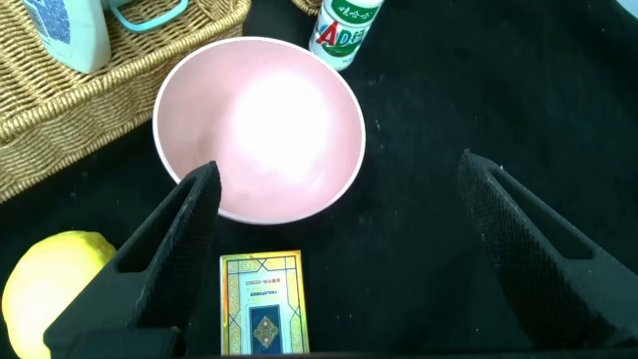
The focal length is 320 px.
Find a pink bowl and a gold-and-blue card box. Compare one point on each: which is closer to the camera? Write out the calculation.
Pink bowl: pixel (257, 113), depth: about 29.0 cm
Gold-and-blue card box: pixel (264, 324), depth: about 22.7 cm
Compare the depths: 22.7 < 29.0
Closer to the camera: gold-and-blue card box
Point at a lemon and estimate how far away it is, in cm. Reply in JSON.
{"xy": [61, 263], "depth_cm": 18.1}
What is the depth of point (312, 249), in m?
0.271
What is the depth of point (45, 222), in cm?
23.2
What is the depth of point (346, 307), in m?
0.259
